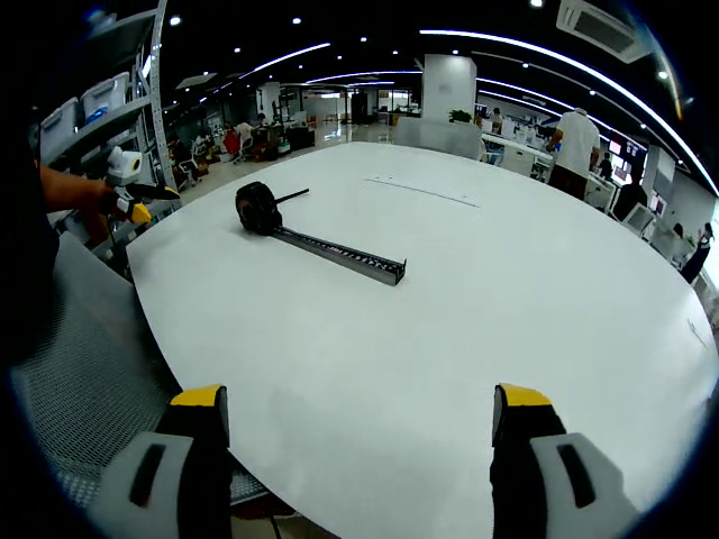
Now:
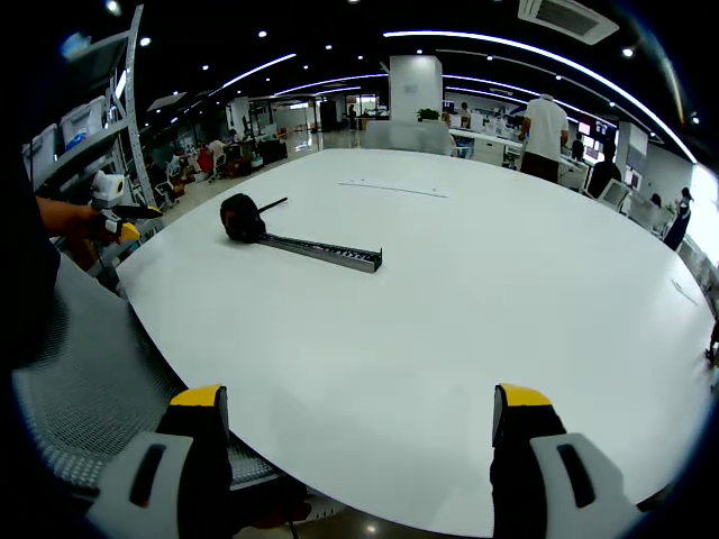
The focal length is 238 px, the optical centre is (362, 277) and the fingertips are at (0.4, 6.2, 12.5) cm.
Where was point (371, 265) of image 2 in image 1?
[392, 277]
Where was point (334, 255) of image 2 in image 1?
[353, 260]
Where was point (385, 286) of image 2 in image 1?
[405, 300]
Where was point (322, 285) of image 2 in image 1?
[337, 293]
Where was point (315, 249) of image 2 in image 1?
[332, 251]
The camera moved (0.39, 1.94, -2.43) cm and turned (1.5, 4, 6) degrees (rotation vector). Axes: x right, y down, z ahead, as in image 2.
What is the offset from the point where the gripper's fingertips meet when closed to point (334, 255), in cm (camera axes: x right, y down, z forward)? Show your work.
Same point in image 1: (353, 260)
Lens distortion: small
Without the rotation = (353, 260) rotated by (-1.5, -4, -6) degrees = (335, 268)
Shift in y = 268 − 255 = 13 px
Pixels from centre = 268 − 277 = -9 px
Depth = (focal length × move down − pixels from centre × move ahead) ÷ shift = (238 × 1.94 − (-9) × (-2.43)) ÷ 13 = (461.72 − 21.87) ÷ 13 = 439.85 ÷ 13 = 33.8 cm
Right of the camera = (x − centre x) × depth ÷ focal length = (334 − 362) × 33.8 ÷ 238 = -4.0 cm
Down from the camera = (y − centre y) × depth ÷ focal length = (255 − 277) × 33.8 ÷ 238 = -3.1 cm
Offset = (right, down, depth) − fingertips = (-4.0, -3.1, 33.8) − (0.4, 6.2, 12.5) = (-4.4, -9.3, 21.3) cm
Would the fingertips close on that exact spot? no
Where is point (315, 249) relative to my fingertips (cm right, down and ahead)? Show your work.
Same point in image 1: (332, 251)
Lens distortion: small
Without the rotation = (332, 251) rotated by (-1.5, -4, -6) degrees = (313, 261)
Shift in y = 261 − 249 = 12 px
Pixels from centre = 261 − 277 = -16 px
Depth = (focal length × move down − pixels from centre × move ahead) ÷ shift = (238 × 1.94 − (-16) × (-2.43)) ÷ 12 = (461.72 − 38.88) ÷ 12 = 422.84 ÷ 12 = 35.2 cm
Right of the camera ≈ -7.1 cm
Down from the camera ≈ -4.2 cm
Offset = (right, down, depth) − fingertips = (-7.1, -4.2, 35.2) − (0.4, 6.2, 12.5) = (-7.5, -10.4, 22.7) cm
Would the fingertips close on that exact spot? no
